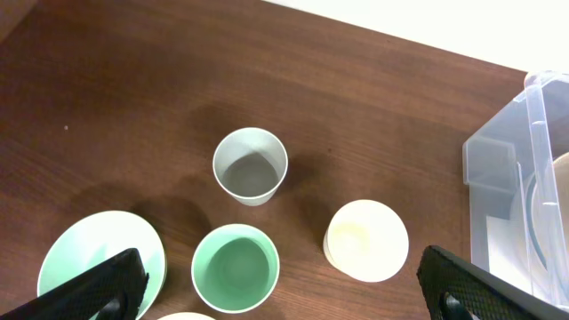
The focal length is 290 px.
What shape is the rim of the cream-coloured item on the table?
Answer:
Round
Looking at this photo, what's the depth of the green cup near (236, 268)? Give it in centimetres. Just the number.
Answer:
33.2
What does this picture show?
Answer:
A gripper's black fingers reach over a dark wooden table holding several round cups and dishes, with a clear plastic bin at the right.
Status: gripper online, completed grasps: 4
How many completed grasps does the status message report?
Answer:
The status message reports 4 completed grasps.
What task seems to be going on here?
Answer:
Picking up or sorting tableware
